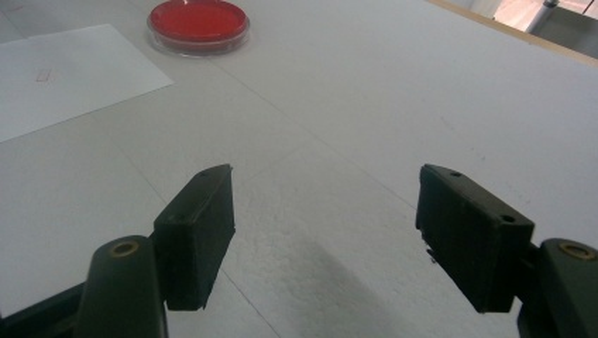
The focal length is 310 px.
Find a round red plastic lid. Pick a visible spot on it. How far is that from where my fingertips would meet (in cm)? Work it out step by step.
Where the fingertips would meet: at (322, 186), depth: about 11.2 cm
Round red plastic lid: at (208, 21), depth: about 24.7 cm
Forward = object depth - fingertip depth = 24.7 - 11.2 = 13.5 cm
Right of the fingertips: about -8.2 cm
Down from the fingertips: about -12.5 cm
Distance = sqrt(forward^2 + right^2 + down^2) = sqrt(13.5^2 + (-8.2)^2 + (-12.5)^2) = 20.1 cm
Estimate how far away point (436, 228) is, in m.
0.086
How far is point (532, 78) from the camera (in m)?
0.274
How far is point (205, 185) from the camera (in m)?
0.084
